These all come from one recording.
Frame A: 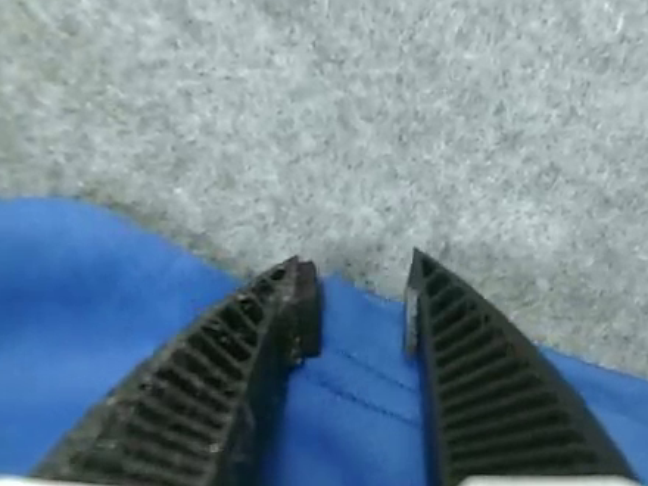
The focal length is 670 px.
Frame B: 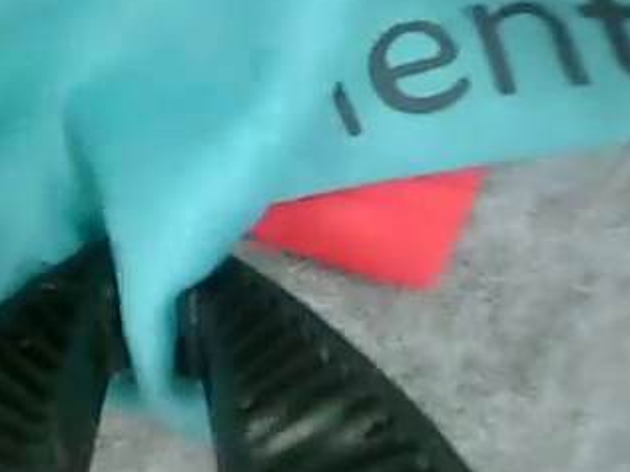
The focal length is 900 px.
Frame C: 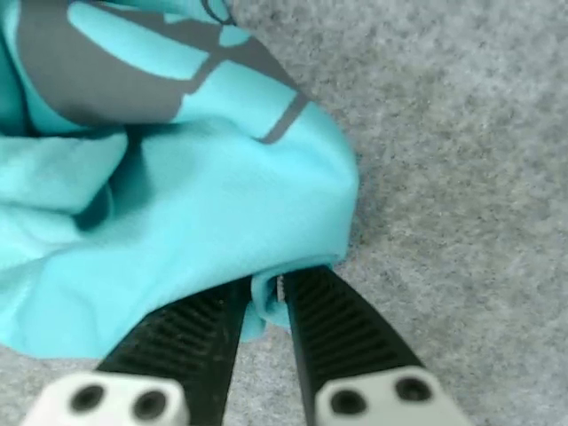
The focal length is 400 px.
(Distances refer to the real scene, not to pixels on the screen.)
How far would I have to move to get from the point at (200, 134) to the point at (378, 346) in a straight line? Approximately 7.6 centimeters.
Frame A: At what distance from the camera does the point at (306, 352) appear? The depth is 12.7 centimeters.
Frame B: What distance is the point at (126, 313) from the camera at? 12.3 centimeters or so.
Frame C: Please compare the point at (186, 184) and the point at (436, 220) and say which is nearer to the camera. Should be the point at (186, 184).
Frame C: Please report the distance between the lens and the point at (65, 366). About 19.6 centimeters.
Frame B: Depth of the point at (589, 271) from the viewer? Maybe 17.6 centimeters.
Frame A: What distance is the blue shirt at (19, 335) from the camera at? Depth: 12.3 centimeters.
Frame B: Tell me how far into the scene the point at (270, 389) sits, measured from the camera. Somewhere near 10.5 centimeters.
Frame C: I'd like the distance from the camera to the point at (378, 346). The camera is 8.9 centimeters from the point at (378, 346).
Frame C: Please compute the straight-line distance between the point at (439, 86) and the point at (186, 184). Close to 8.4 centimeters.
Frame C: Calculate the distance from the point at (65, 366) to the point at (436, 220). About 18.3 centimeters apart.
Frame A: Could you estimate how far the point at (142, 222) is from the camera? 12.9 centimeters from the camera.
